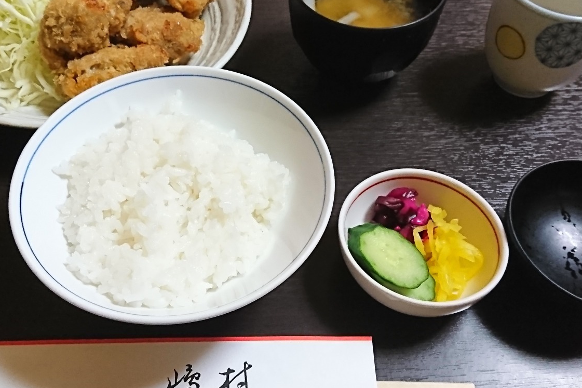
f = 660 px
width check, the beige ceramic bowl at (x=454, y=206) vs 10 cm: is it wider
no
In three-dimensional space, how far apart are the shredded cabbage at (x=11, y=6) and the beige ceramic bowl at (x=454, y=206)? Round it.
Around 29 cm.
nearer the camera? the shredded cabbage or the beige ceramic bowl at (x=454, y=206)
Closer: the beige ceramic bowl
